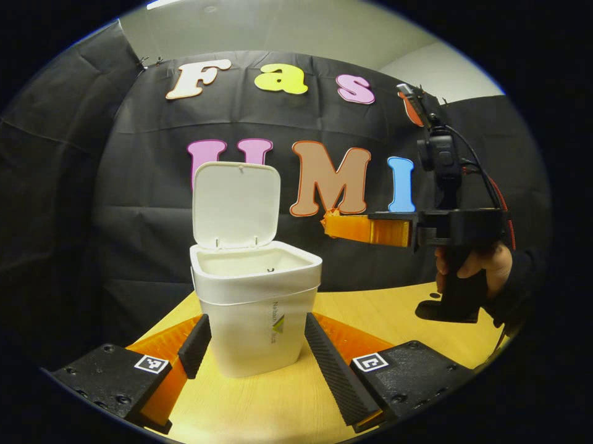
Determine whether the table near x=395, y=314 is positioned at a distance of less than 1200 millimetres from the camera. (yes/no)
Yes.
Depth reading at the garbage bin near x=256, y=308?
229 millimetres.
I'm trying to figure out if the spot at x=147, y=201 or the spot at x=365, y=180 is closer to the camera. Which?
The spot at x=147, y=201.
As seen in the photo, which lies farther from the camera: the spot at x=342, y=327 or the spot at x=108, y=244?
The spot at x=108, y=244.
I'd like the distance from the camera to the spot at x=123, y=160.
508 millimetres.
